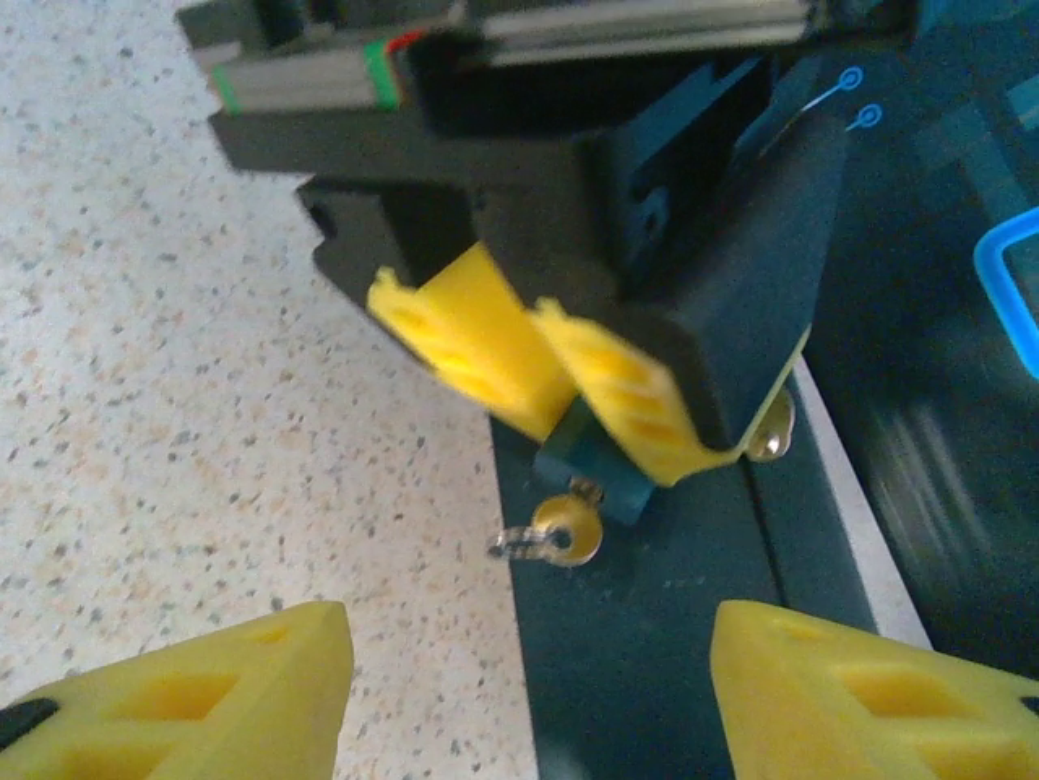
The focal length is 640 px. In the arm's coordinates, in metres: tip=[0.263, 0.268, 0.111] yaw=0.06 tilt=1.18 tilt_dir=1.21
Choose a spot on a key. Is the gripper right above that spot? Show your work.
Key: at (565, 524)
Going straight down, the gripper lands at: (241, 694)
Error right in the picture ≈ 0.020 m
Error up in the picture ≈ 0.025 m
Picture right, in the arm's axes = (cos(yaw), sin(yaw)) = (cos(0.06), sin(0.06)) = (0.998, 0.060)
Picture up, in the arm's axes = (-sin(yaw), cos(yaw)) = (-0.060, 0.998)
Move = error right × picture right + error up × picture up = 0.020 × (0.998, 0.060) + 0.025 × (-0.060, 0.998) = (0.018, 0.026) m
Target = tip + move = (0.263, 0.268) + (0.018, 0.026) = (0.281, 0.294) m
Length of the move = √(0.018² + 0.026²) = 0.032 m
Lined up (within 0.02 m)? 0.032 ≥ 0.02, so no
